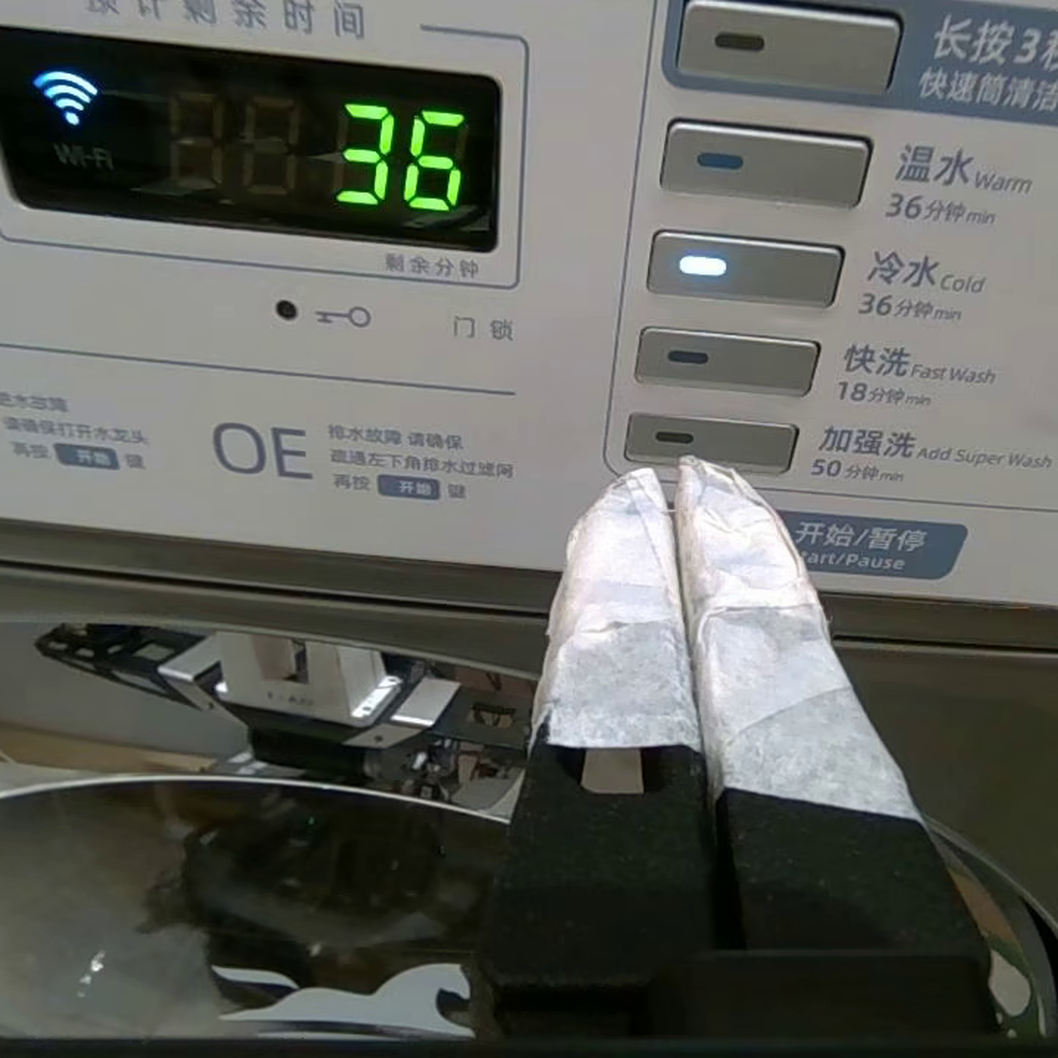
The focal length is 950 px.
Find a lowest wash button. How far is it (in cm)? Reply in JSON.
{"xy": [707, 441], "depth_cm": 14.7}
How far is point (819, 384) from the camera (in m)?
0.14
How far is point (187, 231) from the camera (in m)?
0.13
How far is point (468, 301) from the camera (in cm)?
13.4
